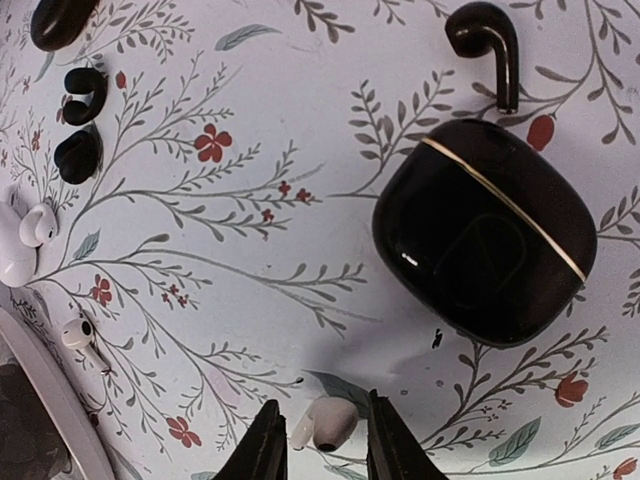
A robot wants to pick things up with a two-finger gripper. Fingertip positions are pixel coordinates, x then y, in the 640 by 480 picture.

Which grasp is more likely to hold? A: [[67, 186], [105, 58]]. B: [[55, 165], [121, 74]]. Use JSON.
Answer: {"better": "A", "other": "slips"}

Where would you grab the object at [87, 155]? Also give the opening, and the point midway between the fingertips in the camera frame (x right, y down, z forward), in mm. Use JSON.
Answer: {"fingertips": [[74, 212], [97, 47]], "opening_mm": 78, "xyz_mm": [-109, -50, 124]}

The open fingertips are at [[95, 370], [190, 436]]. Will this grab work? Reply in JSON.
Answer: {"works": false, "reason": "slips"}

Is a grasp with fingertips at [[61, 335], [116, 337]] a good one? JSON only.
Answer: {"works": true}

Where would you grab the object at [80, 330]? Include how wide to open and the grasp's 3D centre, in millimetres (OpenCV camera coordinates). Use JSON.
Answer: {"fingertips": [[54, 310], [126, 361]], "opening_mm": 63, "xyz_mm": [-116, 47, 136]}

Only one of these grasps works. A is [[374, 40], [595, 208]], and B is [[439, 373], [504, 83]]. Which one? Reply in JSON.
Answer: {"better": "B", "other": "slips"}

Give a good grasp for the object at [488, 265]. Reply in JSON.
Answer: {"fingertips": [[365, 145], [578, 314]]}

